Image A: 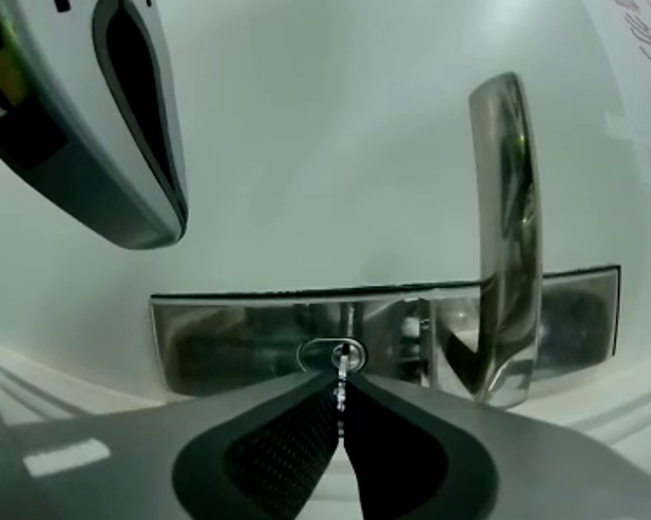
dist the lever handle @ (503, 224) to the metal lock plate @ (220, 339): 163 mm.
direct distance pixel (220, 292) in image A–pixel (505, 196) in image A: 166 mm.
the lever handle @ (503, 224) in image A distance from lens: 82 mm.
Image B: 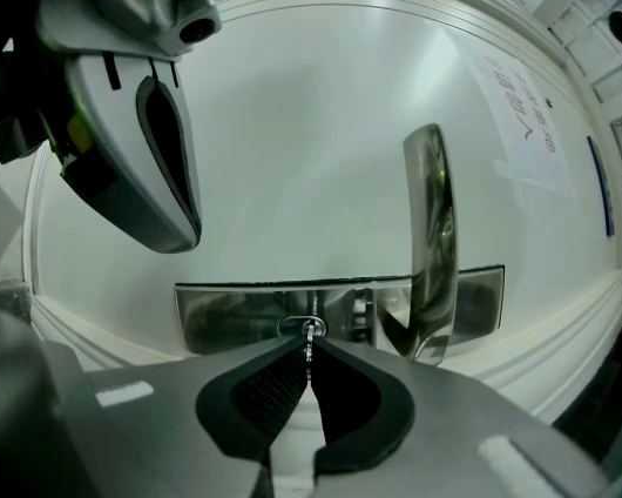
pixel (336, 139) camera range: 145 mm.
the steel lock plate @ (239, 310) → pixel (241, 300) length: 9 mm.
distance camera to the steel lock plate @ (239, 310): 140 mm.
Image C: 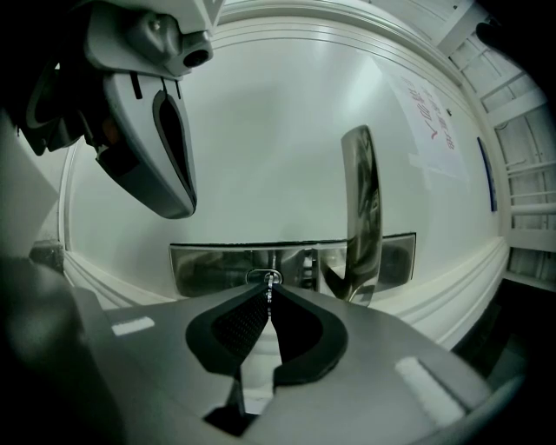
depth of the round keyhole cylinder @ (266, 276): 132 mm.
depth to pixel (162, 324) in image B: 158 mm.
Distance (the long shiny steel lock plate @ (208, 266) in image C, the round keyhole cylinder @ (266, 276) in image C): 68 mm.
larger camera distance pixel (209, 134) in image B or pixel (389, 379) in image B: Pixel (209, 134) in image B.
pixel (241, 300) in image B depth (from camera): 140 mm.
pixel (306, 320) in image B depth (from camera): 134 mm.
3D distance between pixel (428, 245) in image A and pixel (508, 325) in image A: 74 mm.
